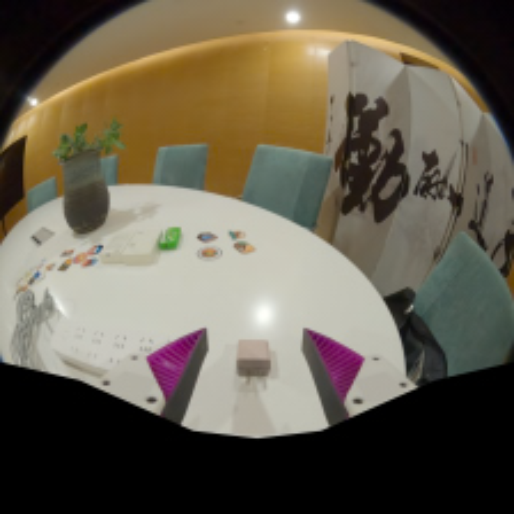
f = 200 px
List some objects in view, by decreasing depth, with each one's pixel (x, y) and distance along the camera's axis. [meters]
teal chair: [184, 166], 1.282 m
teal chair: [108, 166], 1.161 m
teal chair: [285, 182], 0.996 m
round sticker: [205, 253], 0.452 m
white power strip: [136, 248], 0.397 m

